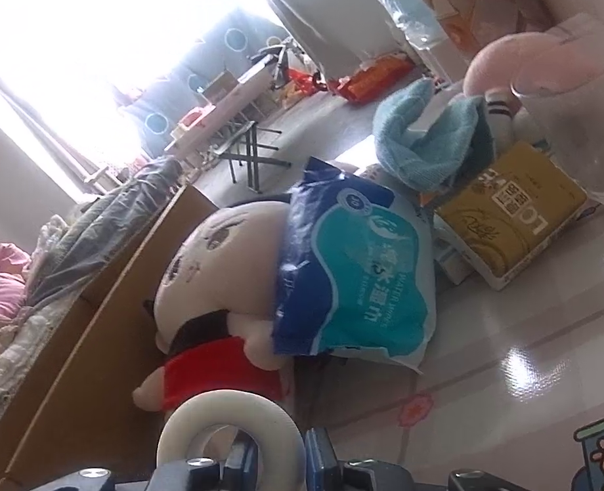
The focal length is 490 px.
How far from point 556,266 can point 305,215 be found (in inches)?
5.36

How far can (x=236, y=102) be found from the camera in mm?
2557

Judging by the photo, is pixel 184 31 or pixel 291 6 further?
pixel 184 31

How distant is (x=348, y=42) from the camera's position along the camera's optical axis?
2406mm

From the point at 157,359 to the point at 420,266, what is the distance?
0.21m

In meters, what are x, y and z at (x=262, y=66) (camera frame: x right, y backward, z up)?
(-0.209, -2.571, 0.993)

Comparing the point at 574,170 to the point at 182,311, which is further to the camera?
the point at 182,311

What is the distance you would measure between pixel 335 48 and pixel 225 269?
94.77 inches

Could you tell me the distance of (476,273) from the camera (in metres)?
0.27

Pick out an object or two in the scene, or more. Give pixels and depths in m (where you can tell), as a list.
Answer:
- yellow box (515,209): 0.240 m
- doll (213,296): 0.287 m
- white ring (230,416)
- bundled blue cloth (436,138): 0.287 m
- cardboard box (94,348): 0.322 m
- clear glass (587,119)

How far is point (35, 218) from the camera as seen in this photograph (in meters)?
3.06

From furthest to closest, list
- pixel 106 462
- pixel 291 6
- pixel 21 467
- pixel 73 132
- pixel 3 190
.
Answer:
pixel 73 132 → pixel 3 190 → pixel 291 6 → pixel 106 462 → pixel 21 467

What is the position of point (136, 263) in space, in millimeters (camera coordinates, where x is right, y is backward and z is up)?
(-138, -396, -13)

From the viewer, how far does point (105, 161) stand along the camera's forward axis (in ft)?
11.41

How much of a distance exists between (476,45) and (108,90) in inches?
140.19

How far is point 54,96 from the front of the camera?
3381 mm

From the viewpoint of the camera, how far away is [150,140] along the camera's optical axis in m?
4.01

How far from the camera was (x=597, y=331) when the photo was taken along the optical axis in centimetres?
17.6
